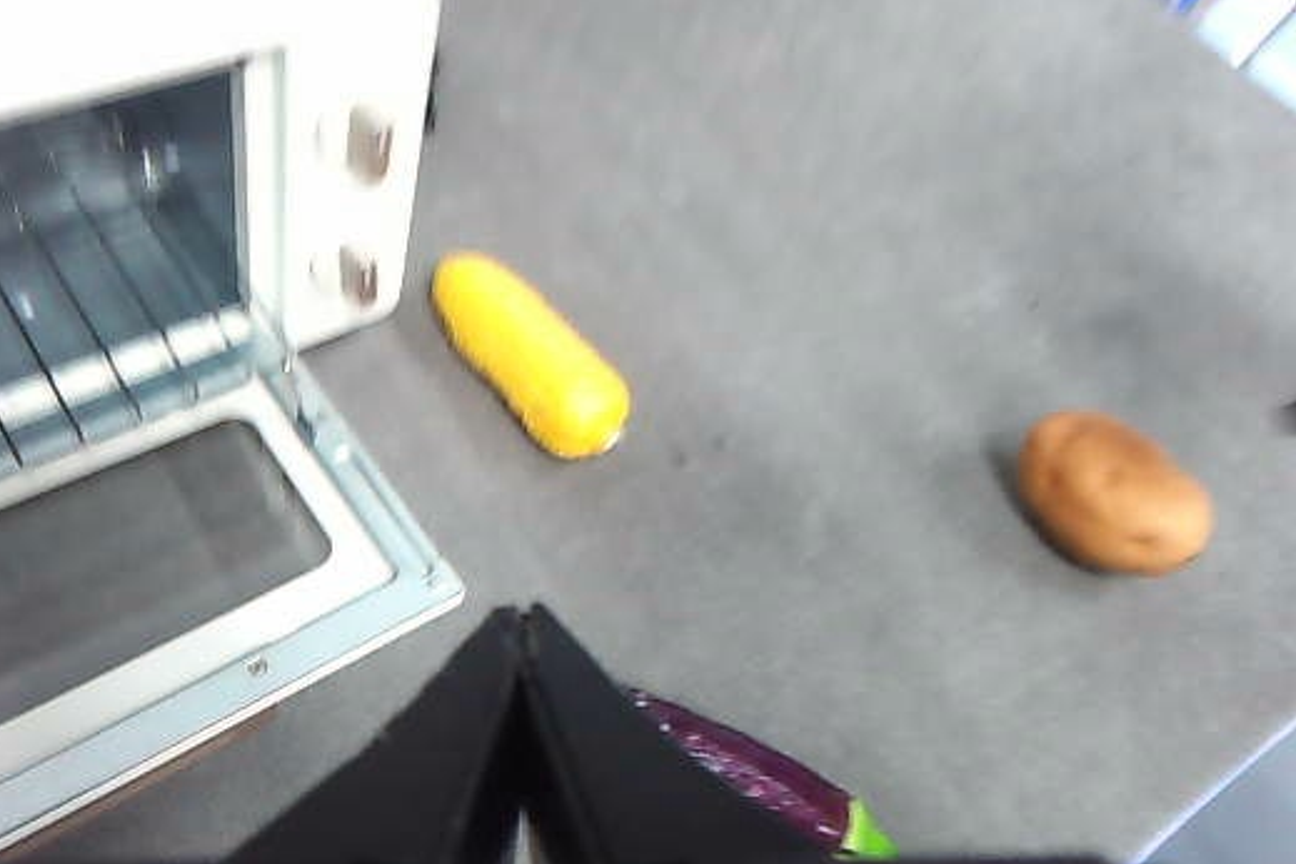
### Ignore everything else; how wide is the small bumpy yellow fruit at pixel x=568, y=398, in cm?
4.8 centimetres

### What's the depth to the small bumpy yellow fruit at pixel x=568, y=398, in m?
0.537 metres

